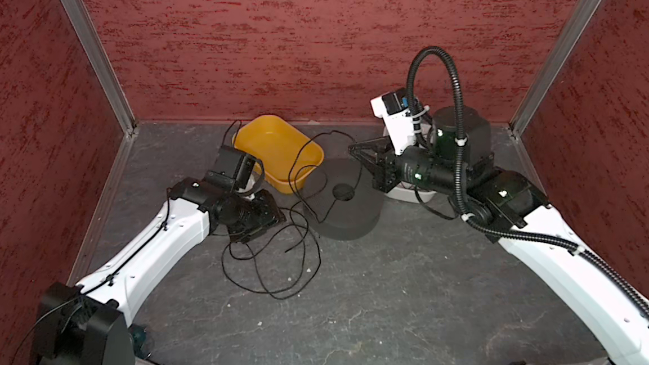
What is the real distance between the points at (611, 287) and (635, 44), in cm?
65.1
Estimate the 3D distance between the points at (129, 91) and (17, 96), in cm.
39.7
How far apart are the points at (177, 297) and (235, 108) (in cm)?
57.9
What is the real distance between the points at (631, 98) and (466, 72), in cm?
38.1
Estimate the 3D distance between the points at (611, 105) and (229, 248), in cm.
91.9
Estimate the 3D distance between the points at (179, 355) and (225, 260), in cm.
21.8
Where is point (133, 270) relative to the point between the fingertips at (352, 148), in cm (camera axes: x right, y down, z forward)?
-28.0, 15.0, -21.5
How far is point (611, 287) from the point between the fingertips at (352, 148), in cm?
39.0
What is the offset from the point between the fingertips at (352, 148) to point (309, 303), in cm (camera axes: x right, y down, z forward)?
-7.0, 33.5, 20.4
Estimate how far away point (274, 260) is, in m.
0.97
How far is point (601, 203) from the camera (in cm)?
92.6
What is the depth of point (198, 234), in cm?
57.3
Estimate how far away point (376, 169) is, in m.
0.65
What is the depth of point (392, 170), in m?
0.61
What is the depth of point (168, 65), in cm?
112.0
